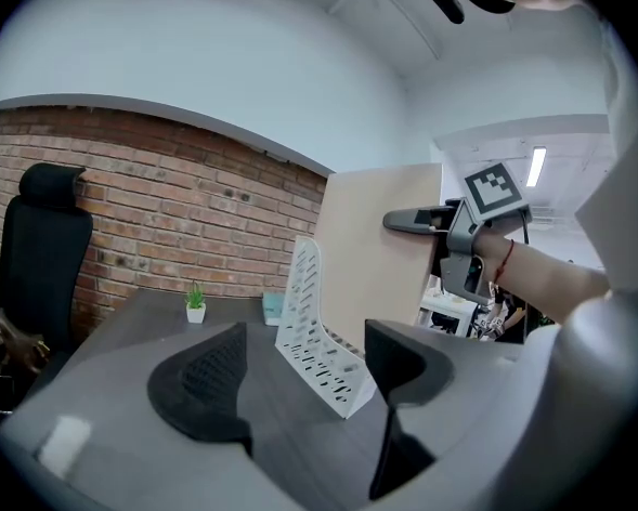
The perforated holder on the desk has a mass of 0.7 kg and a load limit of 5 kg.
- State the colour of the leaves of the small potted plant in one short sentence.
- The leaves are green.
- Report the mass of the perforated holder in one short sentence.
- The perforated holder has a mass of 0.7 kg.
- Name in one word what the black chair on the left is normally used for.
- Sitting
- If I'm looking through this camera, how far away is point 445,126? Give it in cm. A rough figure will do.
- 97 cm
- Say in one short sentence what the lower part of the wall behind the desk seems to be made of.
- It seems to be made of bricks.
